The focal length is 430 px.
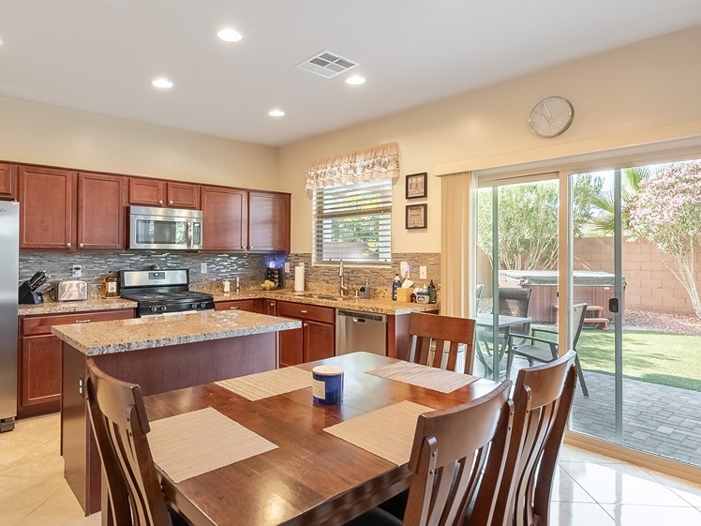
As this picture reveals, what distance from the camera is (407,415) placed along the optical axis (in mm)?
1565

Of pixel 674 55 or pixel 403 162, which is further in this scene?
pixel 403 162

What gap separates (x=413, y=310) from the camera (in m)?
3.83

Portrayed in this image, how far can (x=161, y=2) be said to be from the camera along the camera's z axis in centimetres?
227

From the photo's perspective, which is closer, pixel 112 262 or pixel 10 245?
pixel 10 245

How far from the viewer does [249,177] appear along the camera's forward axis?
18.0 ft

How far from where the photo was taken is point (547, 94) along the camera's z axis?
3348mm

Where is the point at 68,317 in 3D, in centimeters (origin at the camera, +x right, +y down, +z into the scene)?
(-243, 47, 348)

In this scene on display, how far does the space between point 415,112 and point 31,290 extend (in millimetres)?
3948

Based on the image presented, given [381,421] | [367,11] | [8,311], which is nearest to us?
[381,421]

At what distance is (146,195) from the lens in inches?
168

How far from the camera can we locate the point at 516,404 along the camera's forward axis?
1293 millimetres

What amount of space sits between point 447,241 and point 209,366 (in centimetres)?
236

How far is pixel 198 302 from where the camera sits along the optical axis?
430 cm

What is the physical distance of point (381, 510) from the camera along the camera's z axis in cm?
151

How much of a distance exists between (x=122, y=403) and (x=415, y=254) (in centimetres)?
350

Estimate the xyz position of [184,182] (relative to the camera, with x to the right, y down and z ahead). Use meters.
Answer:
(-1.87, -0.90, 4.62)

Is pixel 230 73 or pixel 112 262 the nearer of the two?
pixel 230 73

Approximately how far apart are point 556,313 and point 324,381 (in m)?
2.44

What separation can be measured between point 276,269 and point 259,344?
306 centimetres

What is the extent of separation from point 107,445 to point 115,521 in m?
0.30

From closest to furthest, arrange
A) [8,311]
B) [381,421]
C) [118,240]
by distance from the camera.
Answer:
[381,421] < [8,311] < [118,240]

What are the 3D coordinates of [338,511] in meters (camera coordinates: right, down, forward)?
(-0.03, 0.59, 1.04)
